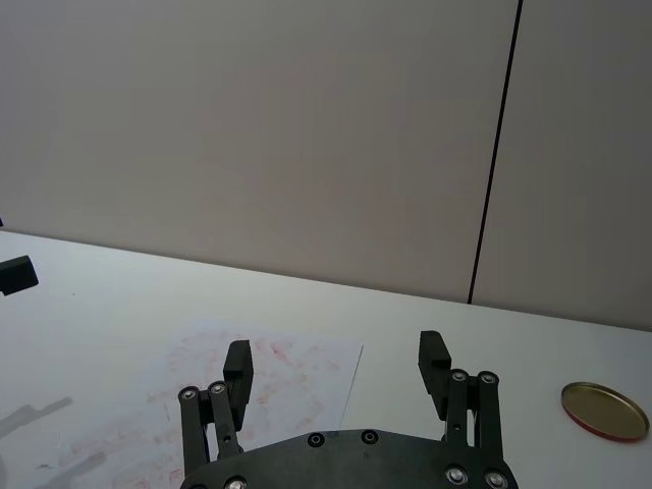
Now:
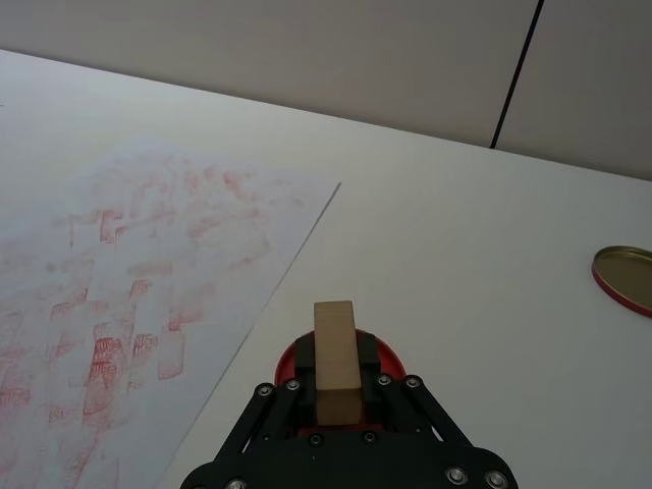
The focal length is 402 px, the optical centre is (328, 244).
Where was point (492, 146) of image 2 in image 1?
[469, 301]
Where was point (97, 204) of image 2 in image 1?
[178, 380]
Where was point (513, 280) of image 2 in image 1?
[508, 417]
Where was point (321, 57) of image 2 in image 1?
[331, 243]
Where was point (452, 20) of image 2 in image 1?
[427, 219]
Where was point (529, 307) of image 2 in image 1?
[523, 439]
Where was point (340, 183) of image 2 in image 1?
[362, 346]
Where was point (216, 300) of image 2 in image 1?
hidden
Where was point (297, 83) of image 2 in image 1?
[312, 260]
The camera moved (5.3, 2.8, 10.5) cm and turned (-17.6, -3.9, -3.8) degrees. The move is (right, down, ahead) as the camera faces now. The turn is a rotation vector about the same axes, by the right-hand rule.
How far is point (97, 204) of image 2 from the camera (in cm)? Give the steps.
Same point in image 1: (178, 380)
Lens distortion: small
Without the rotation = (178, 380) rotated by (17.6, 3.9, 3.8) degrees = (211, 242)
Shift in x = 211 - 97 = 114 px
Pixels from centre = 211 - 328 = -117 px
Depth = (focal length * move right - pixels from centre * move ahead) / shift = (402 * 5.3 - (-117) * 10.5) / 114 = (2130.6 - (-1228.5)) / 114 = 3359.1 / 114 = 29.5 cm
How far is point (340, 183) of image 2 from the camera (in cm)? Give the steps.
Same point in image 1: (362, 346)
Lens distortion: small
Without the rotation = (362, 346) rotated by (17.6, 3.9, 3.8) degrees = (386, 224)
Shift in x = 386 - 340 = 46 px
Pixels from centre = 386 - 328 = 58 px
Depth = (focal length * move right - pixels from centre * move ahead) / shift = (402 * 5.3 - 58 * 10.5) / 46 = (2130.6 - 609) / 46 = 1521.6 / 46 = 33.1 cm
